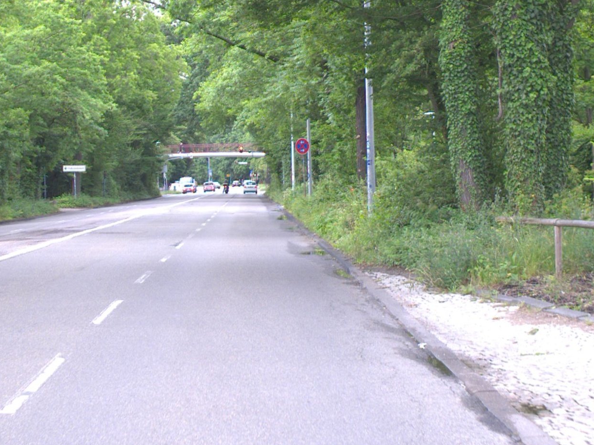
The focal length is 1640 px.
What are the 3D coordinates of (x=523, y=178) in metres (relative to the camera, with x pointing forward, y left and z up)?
(22.20, -3.05, 0.59)

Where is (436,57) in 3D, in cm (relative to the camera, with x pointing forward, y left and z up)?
(2296, -194, 228)

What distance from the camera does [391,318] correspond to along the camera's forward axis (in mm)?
16593

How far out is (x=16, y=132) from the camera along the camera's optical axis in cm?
7528

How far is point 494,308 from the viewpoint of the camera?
55.4 ft

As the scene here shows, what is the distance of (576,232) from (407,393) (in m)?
8.18

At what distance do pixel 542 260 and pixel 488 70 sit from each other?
6.13 metres

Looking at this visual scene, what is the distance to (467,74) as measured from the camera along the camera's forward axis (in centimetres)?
2274

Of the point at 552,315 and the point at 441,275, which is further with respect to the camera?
the point at 441,275

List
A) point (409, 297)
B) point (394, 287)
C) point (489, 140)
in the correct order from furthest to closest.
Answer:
point (489, 140), point (394, 287), point (409, 297)

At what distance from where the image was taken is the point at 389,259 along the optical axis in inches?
969

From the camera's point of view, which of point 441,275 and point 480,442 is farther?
point 441,275

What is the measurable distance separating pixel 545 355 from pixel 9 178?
207 ft

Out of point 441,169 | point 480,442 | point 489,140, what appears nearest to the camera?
point 480,442

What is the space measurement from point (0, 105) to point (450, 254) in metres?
51.2

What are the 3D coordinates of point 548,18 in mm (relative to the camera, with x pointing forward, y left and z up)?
(21789, -3326, 2682)

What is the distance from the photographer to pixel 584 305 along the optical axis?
16.2 metres

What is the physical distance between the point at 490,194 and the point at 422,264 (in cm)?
153

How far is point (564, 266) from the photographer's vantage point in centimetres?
1913

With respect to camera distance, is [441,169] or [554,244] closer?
[554,244]

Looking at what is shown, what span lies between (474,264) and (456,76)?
19.5ft

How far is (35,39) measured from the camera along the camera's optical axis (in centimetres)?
7024

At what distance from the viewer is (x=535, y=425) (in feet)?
32.2
